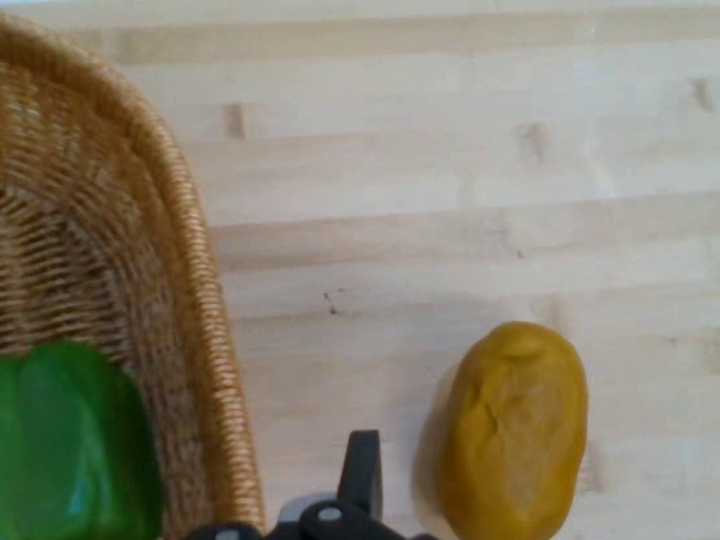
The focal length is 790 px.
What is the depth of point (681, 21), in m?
0.45
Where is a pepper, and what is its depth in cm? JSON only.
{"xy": [74, 488], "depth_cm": 26.7}
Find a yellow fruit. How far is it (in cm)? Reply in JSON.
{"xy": [505, 472], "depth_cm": 29.4}
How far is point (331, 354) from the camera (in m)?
0.36
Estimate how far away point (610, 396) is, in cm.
36.5
